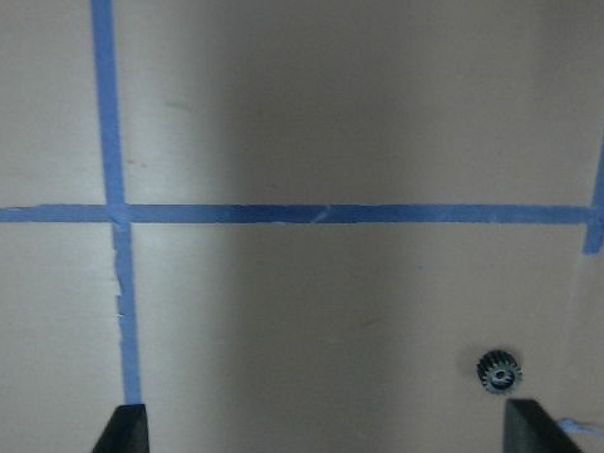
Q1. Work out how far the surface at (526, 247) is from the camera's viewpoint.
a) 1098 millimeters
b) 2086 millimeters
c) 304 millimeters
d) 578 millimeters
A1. c

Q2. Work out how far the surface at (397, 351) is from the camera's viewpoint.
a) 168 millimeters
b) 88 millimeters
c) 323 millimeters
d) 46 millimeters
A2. c

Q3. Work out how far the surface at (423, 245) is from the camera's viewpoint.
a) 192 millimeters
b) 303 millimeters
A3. b

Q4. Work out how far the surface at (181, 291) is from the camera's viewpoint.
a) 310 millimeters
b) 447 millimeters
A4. a

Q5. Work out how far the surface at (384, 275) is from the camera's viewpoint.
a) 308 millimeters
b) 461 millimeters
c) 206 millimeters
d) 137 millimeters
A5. a

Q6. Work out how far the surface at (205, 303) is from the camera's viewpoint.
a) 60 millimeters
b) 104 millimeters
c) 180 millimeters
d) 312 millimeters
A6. d

